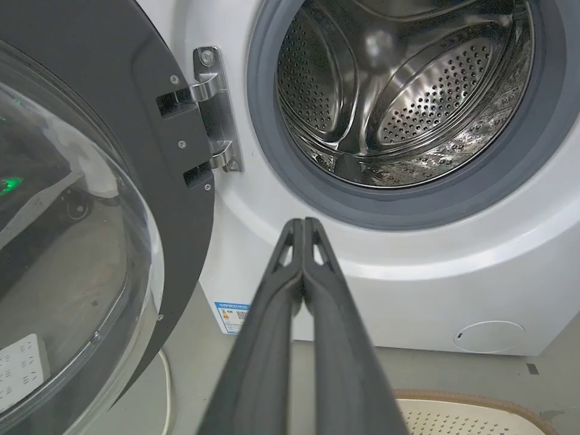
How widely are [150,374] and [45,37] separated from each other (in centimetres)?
61.3

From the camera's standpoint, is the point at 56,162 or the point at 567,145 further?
the point at 567,145

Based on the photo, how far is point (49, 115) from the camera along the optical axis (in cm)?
20.8

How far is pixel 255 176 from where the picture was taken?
1.256 ft

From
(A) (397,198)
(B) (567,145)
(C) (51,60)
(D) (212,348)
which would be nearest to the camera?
(C) (51,60)

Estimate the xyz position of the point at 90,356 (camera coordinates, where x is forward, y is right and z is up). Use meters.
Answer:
(0.281, -0.185, -0.129)

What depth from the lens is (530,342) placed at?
1.568 feet

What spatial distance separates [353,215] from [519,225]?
0.214m

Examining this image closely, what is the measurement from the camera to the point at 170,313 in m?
0.347

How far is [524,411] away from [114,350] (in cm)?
46.9

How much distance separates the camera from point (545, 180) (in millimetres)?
312

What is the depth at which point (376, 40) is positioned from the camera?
562mm

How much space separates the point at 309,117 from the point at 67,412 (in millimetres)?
659

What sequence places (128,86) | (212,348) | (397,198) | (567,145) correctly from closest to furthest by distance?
(128,86)
(567,145)
(397,198)
(212,348)

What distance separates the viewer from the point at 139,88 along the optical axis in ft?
0.786

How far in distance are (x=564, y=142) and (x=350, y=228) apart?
0.262 meters

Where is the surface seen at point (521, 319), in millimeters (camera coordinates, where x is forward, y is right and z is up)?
(442, 369, -164)

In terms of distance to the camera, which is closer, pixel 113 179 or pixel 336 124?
pixel 113 179

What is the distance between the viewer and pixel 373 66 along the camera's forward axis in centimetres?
59.7

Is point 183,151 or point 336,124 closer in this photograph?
point 183,151

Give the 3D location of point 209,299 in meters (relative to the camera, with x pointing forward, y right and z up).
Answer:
(0.547, -0.147, -0.149)

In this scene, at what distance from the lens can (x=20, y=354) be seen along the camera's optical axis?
27.4 cm

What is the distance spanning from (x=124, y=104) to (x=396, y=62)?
0.547 metres
